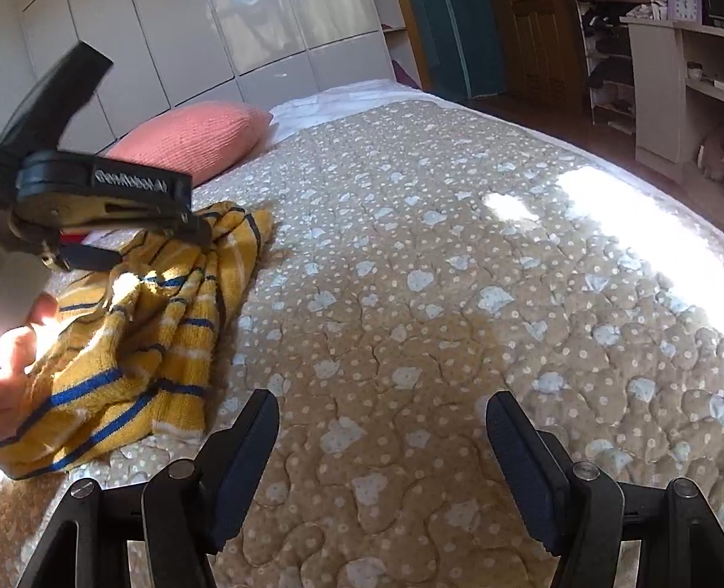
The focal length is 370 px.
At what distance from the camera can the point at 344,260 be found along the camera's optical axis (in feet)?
0.791

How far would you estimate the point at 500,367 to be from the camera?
0.463 ft

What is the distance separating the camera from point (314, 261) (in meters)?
0.257

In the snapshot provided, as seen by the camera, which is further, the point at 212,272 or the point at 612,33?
the point at 612,33

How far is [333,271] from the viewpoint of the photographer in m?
0.237

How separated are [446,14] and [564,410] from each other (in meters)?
3.310

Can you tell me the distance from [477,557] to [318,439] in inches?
3.04

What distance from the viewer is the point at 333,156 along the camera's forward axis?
1.460ft

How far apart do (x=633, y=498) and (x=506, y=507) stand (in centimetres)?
4.9

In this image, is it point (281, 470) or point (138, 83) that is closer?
point (281, 470)

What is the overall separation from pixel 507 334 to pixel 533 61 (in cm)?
286.4

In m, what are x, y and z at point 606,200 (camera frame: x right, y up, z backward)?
(0.165, 0.065, -0.206)

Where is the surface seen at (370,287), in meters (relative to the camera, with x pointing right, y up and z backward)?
(0.005, 0.003, -0.211)

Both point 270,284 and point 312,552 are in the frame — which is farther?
point 270,284

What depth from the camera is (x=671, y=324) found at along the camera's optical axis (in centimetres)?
12.3

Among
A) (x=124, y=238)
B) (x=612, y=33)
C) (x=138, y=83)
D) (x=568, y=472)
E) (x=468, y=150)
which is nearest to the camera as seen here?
(x=568, y=472)

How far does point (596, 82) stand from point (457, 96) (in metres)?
1.453

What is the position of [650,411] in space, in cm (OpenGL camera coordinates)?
(10.6, -4.4, -10.1)

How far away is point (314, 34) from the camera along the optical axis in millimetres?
1680

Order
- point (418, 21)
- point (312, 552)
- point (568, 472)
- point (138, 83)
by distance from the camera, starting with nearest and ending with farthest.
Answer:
1. point (568, 472)
2. point (312, 552)
3. point (138, 83)
4. point (418, 21)

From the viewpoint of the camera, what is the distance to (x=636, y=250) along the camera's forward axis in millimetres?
165

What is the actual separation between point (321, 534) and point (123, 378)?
10.1 cm

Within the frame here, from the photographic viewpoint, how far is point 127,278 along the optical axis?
0.576ft
